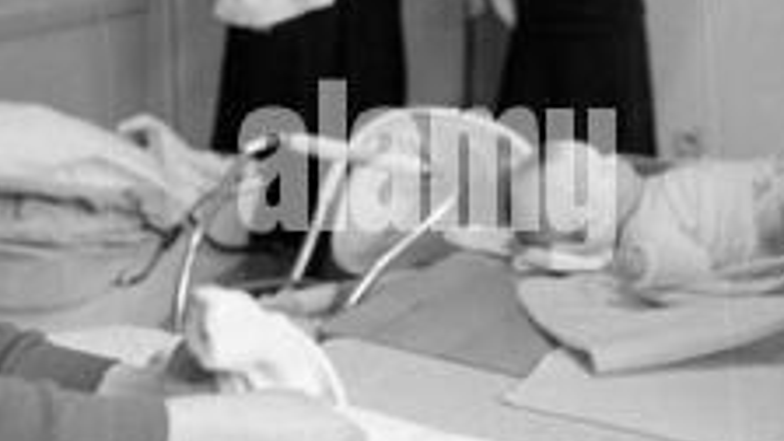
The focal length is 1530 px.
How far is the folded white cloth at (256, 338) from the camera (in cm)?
127.3
